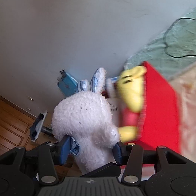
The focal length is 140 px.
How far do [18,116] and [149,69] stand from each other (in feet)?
8.847

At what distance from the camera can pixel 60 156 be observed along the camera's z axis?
0.091 metres

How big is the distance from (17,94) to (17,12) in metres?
1.466

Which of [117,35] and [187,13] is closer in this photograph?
[187,13]

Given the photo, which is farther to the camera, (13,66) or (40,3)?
(13,66)

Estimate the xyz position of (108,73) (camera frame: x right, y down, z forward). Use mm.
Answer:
(68, -163, 926)

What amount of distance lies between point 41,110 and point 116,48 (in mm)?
1708

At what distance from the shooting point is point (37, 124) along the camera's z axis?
4.375ft

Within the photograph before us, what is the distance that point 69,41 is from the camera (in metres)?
0.788

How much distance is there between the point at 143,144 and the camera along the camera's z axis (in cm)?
18.8

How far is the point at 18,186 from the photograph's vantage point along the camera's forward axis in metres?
0.044

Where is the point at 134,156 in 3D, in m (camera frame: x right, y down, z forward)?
(0.023, 0.035, 0.078)

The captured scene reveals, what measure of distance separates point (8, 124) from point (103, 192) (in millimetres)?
2826

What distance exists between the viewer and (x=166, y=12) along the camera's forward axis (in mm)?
467

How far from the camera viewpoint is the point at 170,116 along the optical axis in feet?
0.834

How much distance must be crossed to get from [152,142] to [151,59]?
0.455 m

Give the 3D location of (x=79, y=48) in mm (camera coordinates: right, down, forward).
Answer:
(-108, -301, 816)

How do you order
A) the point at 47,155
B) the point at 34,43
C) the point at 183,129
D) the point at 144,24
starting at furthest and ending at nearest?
the point at 34,43, the point at 144,24, the point at 183,129, the point at 47,155

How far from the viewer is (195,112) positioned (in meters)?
0.264

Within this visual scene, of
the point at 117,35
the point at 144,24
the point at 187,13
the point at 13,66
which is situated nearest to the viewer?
the point at 187,13

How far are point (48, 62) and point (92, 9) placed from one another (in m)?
0.585

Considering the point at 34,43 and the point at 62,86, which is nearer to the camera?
the point at 34,43

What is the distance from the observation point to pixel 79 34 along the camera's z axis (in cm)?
72.2
